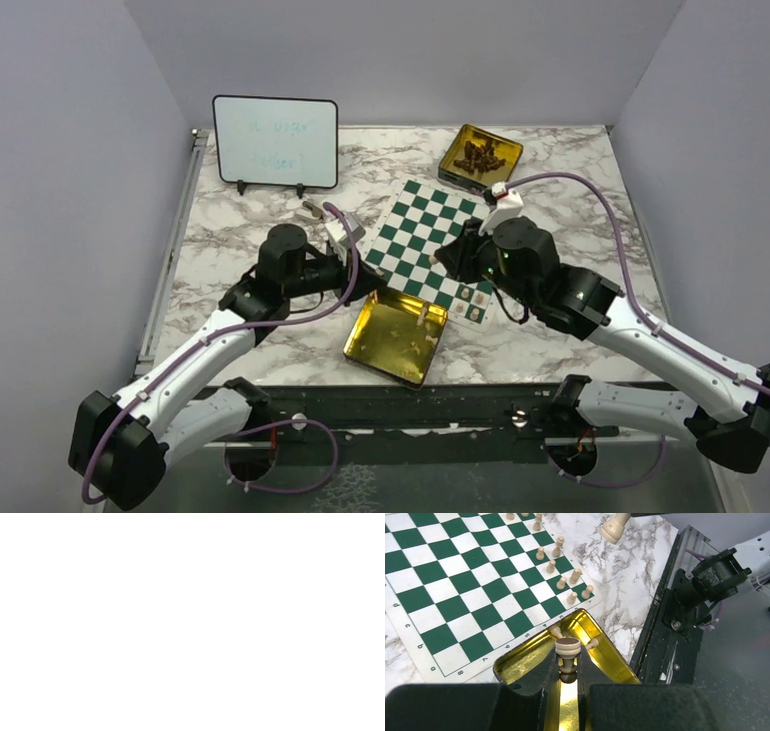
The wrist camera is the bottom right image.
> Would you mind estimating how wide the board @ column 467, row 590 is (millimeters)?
Approximately 35 mm.
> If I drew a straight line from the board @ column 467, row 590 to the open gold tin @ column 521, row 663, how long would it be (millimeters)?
Approximately 155 mm.
